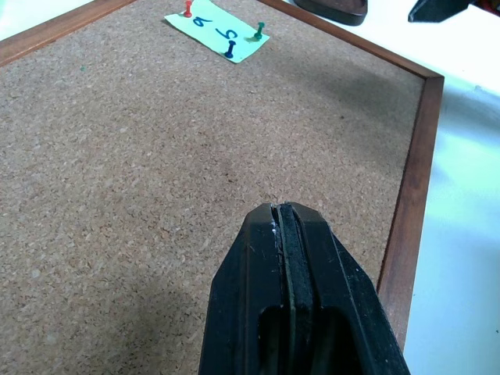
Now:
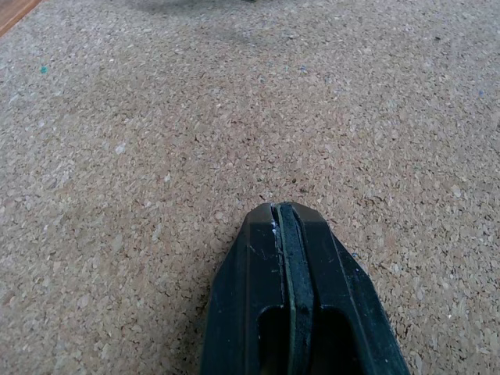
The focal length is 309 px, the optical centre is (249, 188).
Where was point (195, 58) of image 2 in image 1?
[186, 88]
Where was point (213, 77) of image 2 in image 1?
[194, 103]
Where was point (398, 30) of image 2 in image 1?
[320, 106]
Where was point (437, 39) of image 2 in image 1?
[342, 117]
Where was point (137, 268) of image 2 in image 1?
[118, 198]
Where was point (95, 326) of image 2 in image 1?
[85, 222]
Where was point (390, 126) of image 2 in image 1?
[295, 158]
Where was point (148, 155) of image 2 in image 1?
[140, 138]
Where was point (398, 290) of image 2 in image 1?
hidden
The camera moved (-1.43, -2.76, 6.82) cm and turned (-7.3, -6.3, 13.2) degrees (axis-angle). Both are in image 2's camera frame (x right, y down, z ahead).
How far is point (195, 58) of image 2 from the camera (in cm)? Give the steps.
In image 1: (186, 88)
Lens distortion: small
With the camera's turn undone = (186, 88) rotated by (7.3, 6.3, -13.2) degrees = (192, 59)
Shift in x = 192 - 195 = -3 px, too small to triangulate
Depth: about 14.4 cm
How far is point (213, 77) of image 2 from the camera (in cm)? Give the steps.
In image 1: (194, 103)
Lens distortion: small
With the camera's turn undone = (194, 103) rotated by (7.3, 6.3, -13.2) degrees = (204, 73)
Shift in x = 204 - 213 = -9 px, too small to triangulate
Depth: about 13.8 cm
